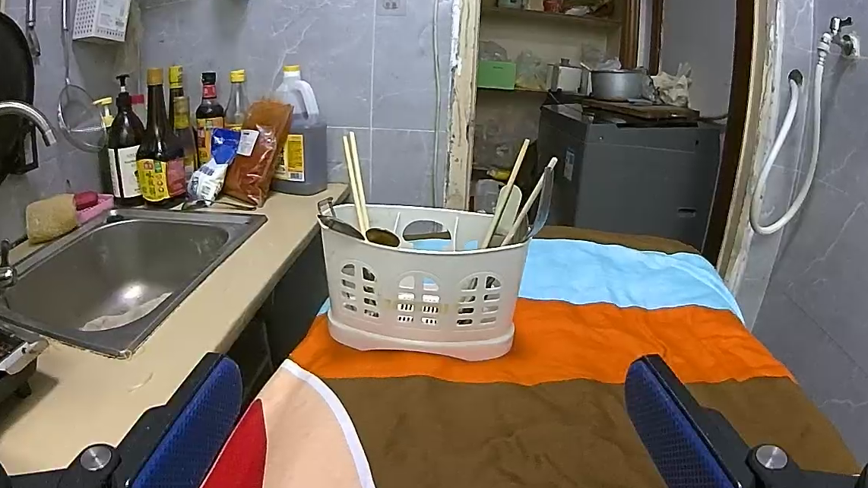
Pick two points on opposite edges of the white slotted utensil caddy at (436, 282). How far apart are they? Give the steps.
Physical span ≈ 17.8 cm
Opposite edges: (327, 272), (518, 290)
Span in the image = √((518 - 327)² + (290 - 272)²) = 192 px
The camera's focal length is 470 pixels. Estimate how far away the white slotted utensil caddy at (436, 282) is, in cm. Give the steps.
Depth = focal length · physical span / span in the image = 470 · 17.8 / 192 = 43.6 cm
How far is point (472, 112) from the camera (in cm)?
97.5
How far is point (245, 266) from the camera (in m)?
0.60
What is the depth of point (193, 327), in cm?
45.2
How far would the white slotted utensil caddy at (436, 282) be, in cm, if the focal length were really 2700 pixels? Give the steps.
Depth = focal length · physical span / span in the image = 2700 · 17.8 / 192 = 250.3 cm
